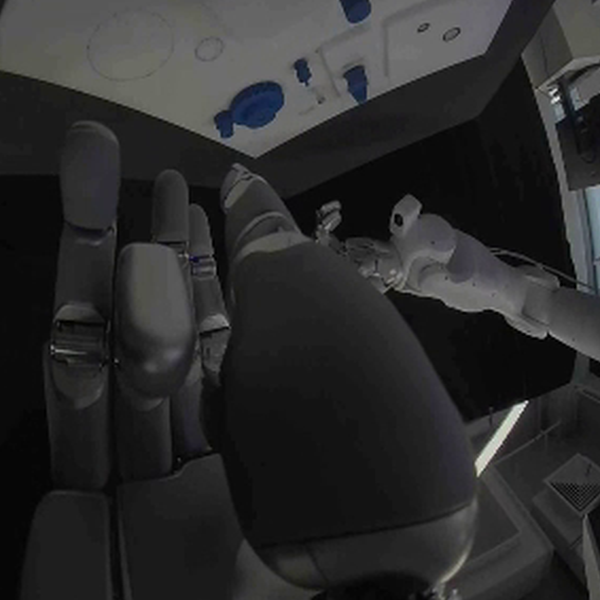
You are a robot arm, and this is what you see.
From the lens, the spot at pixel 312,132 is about 17.1 inches away.
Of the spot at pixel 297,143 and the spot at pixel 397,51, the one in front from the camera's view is the spot at pixel 397,51.
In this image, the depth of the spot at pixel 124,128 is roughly 8.8 inches.
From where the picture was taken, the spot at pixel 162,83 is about 7.6 inches away.
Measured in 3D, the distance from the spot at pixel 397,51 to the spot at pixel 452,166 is 43.3 inches.
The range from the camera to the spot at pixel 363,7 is 5.0 inches.
